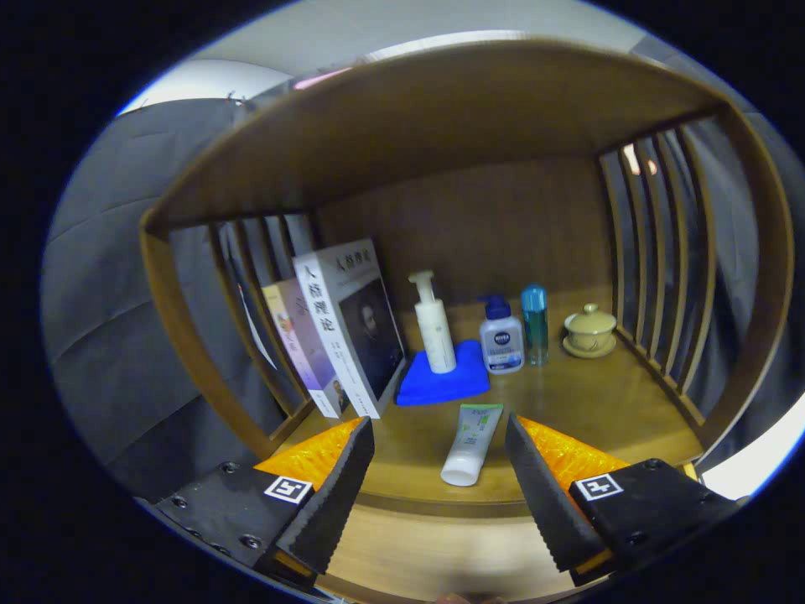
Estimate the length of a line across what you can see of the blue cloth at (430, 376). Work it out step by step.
True size: about 12.6 cm
Edge pixels: (401, 384), (483, 364)
Size in the image = sqrt((483 - 401)^2 + (384 - 364)^2) = 84 px
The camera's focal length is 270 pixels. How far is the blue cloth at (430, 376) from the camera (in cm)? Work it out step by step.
Distance from the camera = focal length * true size / size in the image = 270 * 12.6 / 84 = 40.5 cm
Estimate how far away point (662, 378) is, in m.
0.264
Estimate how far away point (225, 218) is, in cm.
25.9
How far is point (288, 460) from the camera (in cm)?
8.5
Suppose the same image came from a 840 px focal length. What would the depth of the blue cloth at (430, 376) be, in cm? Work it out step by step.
Distance from the camera = focal length * true size / size in the image = 840 * 12.6 / 84 = 126.0 cm
